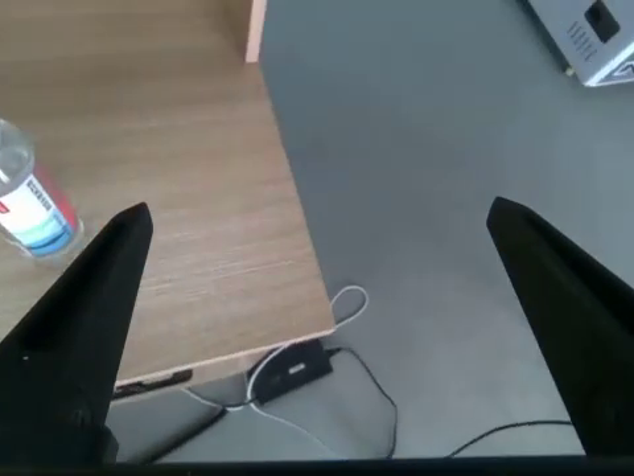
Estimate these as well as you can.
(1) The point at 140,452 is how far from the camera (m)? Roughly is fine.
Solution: 0.95 m.
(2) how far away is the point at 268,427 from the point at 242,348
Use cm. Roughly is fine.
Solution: 74 cm.
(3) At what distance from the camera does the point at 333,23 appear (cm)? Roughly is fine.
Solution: 147 cm.
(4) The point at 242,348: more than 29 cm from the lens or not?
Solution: Yes.
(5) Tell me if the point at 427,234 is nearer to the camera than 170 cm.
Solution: Yes.
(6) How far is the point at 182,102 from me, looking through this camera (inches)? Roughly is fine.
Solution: 18 in.
